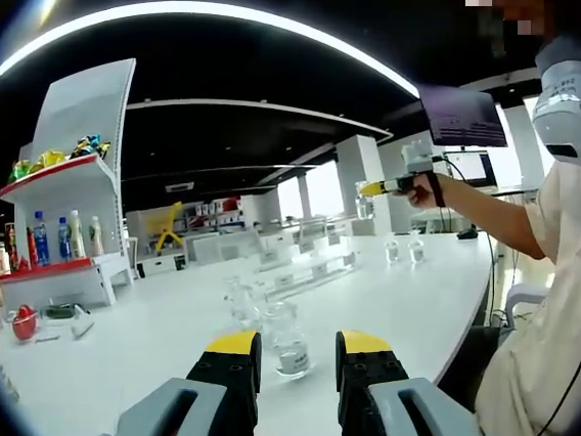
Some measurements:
Q1. Check the photo: how much farther is point 221,171 than point 406,304? Use m. Digits only.
A1. 5.09

Q2. I need to know which of point 260,143 and point 294,120 is farther from the camera.
A2. point 260,143

Q3. What's the camera depth reading for point 353,202? Use m. Digits only.
A3. 4.85

Q4. Which is closer to the camera if you compare point 311,67 and point 263,398?
A4. point 263,398

Q5. Tell me the distance between point 263,398 and point 221,171. Use m. Digits only.
A5. 5.72

